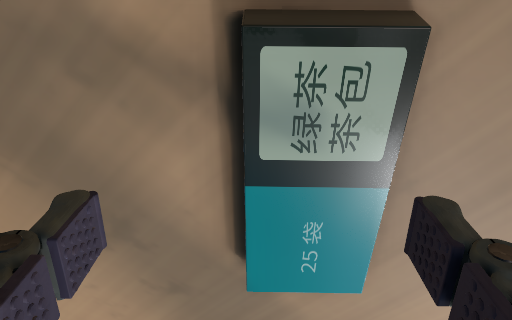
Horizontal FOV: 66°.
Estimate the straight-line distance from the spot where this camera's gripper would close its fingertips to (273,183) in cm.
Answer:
9.3

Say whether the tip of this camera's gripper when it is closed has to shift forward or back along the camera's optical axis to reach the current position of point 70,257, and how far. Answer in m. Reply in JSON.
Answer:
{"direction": "back", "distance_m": 0.022}

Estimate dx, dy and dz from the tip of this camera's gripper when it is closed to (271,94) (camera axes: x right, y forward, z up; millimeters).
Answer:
(8, 58, 53)

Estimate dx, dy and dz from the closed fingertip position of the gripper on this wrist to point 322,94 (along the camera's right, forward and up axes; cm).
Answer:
(3.3, 5.8, 5.3)

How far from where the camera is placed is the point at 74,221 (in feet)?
0.389

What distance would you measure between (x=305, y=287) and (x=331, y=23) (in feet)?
0.619

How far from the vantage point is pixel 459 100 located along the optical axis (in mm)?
225

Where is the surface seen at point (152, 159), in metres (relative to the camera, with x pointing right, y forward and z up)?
(-0.066, 0.254, 0.000)

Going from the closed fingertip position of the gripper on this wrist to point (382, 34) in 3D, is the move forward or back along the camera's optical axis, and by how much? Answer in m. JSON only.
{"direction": "forward", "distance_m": 0.040}

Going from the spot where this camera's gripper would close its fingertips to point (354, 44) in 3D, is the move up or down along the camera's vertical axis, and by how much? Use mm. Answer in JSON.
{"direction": "up", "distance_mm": 74}

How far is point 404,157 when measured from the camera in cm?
24.9

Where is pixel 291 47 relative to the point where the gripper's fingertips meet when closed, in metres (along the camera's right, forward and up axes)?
(0.017, 0.044, 0.073)

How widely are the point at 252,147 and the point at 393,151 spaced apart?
0.077m

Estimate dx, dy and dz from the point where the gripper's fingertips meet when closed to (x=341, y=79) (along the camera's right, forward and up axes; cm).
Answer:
(4.2, 5.3, 6.0)

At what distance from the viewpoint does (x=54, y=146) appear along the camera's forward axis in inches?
9.80

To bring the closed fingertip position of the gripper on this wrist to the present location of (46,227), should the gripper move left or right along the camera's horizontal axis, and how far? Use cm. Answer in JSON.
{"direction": "left", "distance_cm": 5.9}

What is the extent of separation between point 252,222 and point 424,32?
0.470 ft

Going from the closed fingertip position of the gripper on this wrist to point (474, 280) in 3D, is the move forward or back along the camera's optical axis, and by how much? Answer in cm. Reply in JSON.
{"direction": "back", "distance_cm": 4.2}

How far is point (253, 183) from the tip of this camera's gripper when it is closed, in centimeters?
9.2

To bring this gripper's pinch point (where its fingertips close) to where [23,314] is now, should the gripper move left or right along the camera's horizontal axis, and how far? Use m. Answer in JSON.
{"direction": "left", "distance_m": 0.055}
